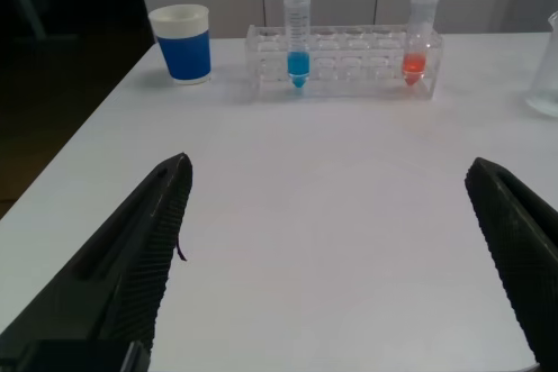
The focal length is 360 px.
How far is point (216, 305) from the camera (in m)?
0.25
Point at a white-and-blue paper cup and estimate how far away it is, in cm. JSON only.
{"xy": [180, 20], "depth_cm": 45.2}
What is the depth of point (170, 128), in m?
0.43
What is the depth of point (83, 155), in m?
0.39
